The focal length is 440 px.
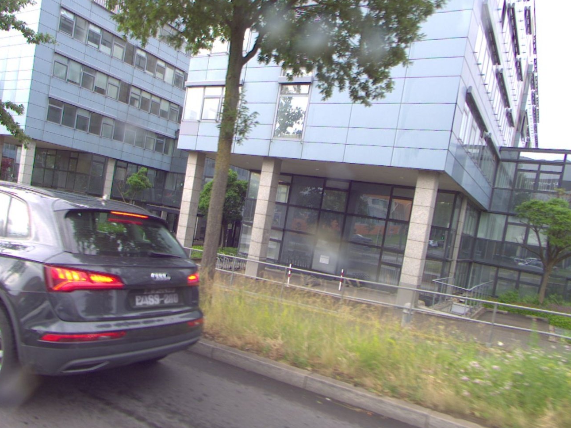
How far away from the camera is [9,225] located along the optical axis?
3.40m

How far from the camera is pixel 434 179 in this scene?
17.5 meters

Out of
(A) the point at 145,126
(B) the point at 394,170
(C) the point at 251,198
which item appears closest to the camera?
(B) the point at 394,170

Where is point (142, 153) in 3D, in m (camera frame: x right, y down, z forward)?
(-13.82, -5.61, 41.63)

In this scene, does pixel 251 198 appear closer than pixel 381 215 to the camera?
No

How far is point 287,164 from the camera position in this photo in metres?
22.8

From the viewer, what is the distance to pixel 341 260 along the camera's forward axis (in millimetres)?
25247

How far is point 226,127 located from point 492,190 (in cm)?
2726

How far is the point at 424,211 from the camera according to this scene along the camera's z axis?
691 inches

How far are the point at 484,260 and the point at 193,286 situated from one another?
29.6 meters

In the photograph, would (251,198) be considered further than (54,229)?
Yes

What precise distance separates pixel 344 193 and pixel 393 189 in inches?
205

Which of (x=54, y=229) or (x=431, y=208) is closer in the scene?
(x=54, y=229)

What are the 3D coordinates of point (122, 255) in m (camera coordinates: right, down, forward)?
(-1.28, 0.31, 3.35)

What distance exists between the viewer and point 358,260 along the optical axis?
24.8 m

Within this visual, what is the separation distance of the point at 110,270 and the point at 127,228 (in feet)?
4.68

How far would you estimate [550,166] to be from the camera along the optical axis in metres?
28.6

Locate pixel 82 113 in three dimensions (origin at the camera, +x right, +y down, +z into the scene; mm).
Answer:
(-16920, -8082, 35835)

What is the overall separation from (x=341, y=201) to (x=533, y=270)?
41.5 feet

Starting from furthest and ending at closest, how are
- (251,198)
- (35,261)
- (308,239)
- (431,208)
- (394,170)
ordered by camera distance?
(251,198) > (308,239) > (394,170) > (431,208) > (35,261)

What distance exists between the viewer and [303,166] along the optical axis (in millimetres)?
22596

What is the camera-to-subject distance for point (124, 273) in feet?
10.7

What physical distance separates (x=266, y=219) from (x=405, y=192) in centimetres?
984
